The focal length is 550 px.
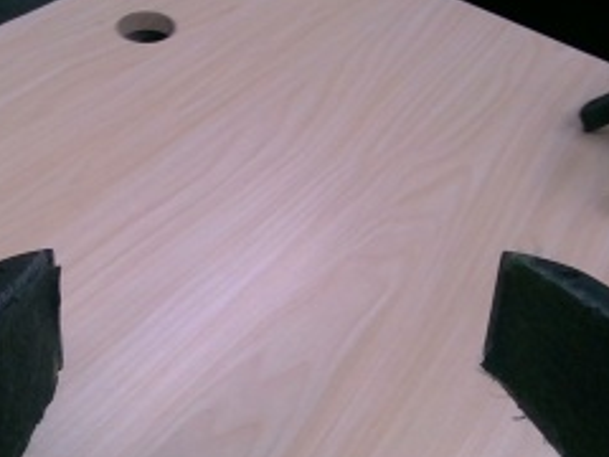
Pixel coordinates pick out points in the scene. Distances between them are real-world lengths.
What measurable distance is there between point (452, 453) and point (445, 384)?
0.114 feet

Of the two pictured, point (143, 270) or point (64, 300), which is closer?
point (64, 300)

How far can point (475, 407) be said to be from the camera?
0.287m

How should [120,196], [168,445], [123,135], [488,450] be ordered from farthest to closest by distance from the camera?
1. [123,135]
2. [120,196]
3. [488,450]
4. [168,445]

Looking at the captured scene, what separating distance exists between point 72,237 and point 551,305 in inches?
10.95

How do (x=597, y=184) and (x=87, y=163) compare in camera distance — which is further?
(x=597, y=184)

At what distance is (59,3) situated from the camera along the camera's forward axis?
460 mm

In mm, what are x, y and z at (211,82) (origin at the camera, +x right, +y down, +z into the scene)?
(-72, -112, 422)

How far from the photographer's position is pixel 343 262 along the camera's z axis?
330 mm

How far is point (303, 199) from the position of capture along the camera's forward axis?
0.358 metres

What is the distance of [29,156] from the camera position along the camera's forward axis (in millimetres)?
341

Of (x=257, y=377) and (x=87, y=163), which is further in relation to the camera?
(x=87, y=163)

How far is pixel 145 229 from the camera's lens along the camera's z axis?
32.0cm

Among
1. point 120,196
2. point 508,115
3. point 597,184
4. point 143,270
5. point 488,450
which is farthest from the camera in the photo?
point 508,115

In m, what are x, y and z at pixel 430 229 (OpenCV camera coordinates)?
(0.077, 0.001, 0.360)

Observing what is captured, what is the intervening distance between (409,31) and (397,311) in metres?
0.296

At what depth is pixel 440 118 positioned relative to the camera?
0.436 meters

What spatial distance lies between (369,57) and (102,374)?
0.340 metres

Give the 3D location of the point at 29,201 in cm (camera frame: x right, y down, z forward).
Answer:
(-16.8, -1.7, 31.8)

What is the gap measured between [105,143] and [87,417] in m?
0.190

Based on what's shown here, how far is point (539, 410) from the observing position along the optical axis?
91 millimetres

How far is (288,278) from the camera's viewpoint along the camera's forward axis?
316 millimetres

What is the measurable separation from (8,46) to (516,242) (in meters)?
0.398
